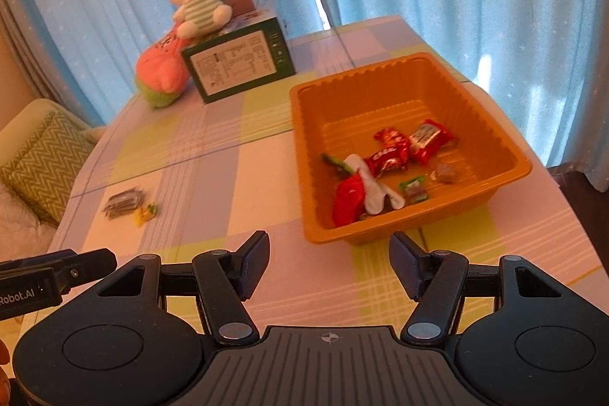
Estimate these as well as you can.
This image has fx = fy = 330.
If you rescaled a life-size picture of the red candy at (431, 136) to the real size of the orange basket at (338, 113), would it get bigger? Yes.
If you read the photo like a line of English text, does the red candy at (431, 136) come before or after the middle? After.
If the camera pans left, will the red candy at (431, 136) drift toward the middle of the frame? No.
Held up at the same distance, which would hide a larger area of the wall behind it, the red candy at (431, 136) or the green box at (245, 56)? The green box.
